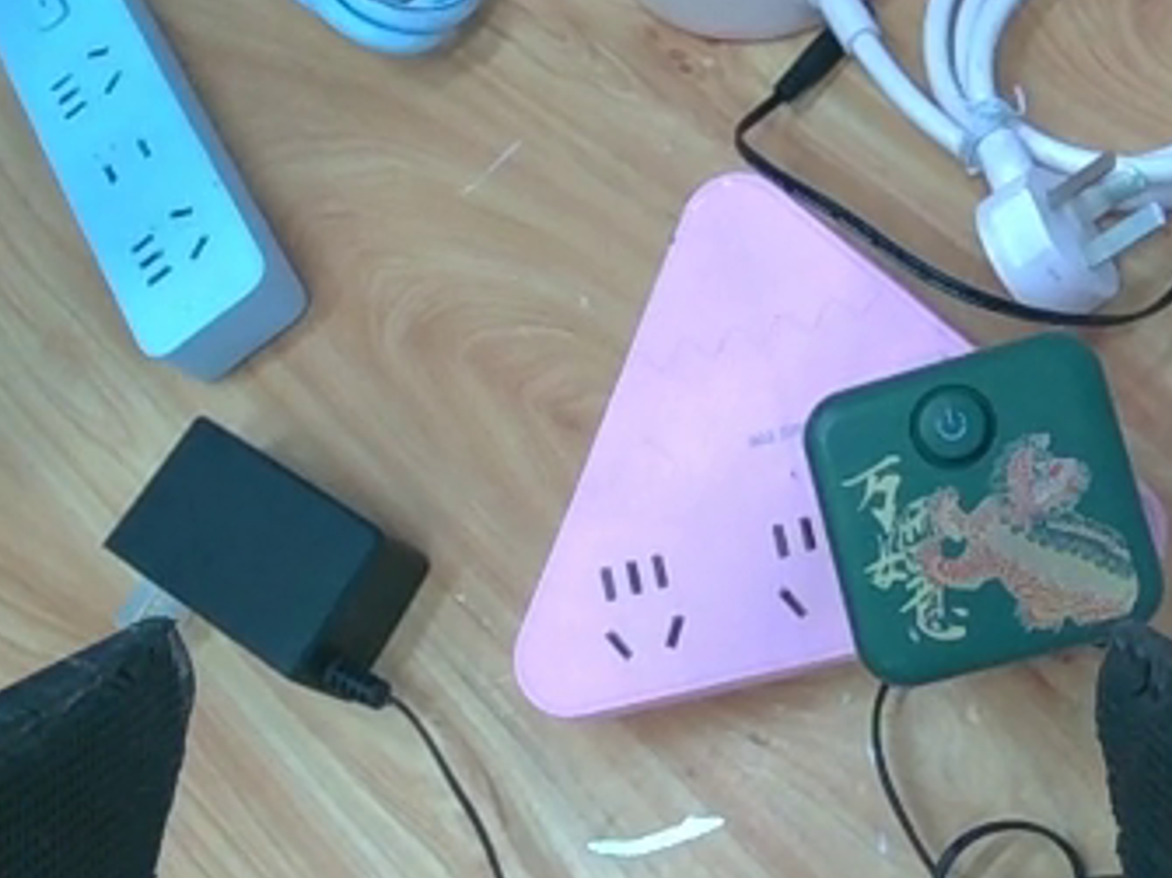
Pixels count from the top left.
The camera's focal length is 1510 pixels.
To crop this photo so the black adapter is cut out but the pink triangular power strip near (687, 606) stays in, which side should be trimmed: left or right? left
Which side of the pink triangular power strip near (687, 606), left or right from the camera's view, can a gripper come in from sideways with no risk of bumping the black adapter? right
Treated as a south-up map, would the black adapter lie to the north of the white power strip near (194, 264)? yes
